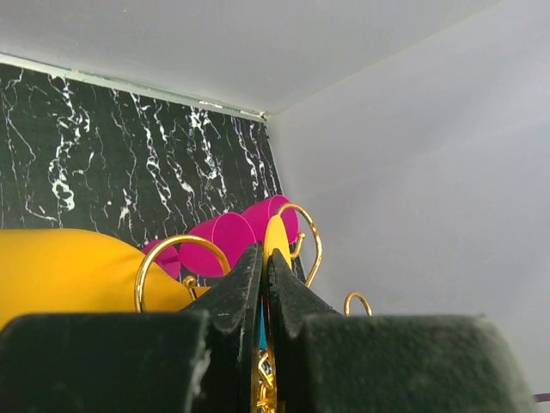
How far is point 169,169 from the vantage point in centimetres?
60.4

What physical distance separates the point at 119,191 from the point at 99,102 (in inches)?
5.77

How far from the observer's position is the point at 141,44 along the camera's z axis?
52.1cm

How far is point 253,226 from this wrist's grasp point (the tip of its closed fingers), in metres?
0.392

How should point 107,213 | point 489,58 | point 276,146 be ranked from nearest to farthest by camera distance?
point 107,213 → point 489,58 → point 276,146

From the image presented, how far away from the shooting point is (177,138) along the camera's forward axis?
640 mm

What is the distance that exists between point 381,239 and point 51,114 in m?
0.682

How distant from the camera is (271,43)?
2.020ft

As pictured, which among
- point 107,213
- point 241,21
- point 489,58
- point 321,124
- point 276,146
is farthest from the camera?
point 276,146

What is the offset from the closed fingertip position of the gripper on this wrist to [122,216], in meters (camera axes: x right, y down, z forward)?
(-0.219, -0.007, 0.356)

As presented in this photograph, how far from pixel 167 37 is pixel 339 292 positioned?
26.73 inches

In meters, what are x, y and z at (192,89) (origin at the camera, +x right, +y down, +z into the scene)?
(-0.157, -0.245, 0.693)

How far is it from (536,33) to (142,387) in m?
0.827

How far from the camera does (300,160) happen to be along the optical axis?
907 mm

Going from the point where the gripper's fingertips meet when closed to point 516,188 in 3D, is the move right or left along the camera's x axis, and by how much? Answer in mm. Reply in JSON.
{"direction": "right", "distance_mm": 465}

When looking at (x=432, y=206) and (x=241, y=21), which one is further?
(x=432, y=206)

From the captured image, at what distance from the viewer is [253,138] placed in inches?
33.19

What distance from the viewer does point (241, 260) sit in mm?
121

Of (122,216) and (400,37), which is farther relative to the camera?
(400,37)

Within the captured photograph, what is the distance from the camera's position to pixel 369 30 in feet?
2.138

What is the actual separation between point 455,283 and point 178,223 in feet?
1.879

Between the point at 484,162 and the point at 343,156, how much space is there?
302 mm

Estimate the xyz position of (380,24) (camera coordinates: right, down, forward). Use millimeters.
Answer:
(213, -352, 637)

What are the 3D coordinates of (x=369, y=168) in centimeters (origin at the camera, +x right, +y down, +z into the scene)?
(23.7, -9.6, 79.6)

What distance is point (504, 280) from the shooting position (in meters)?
0.642

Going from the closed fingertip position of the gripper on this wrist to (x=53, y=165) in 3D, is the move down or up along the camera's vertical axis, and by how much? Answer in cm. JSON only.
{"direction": "up", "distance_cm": 7.7}
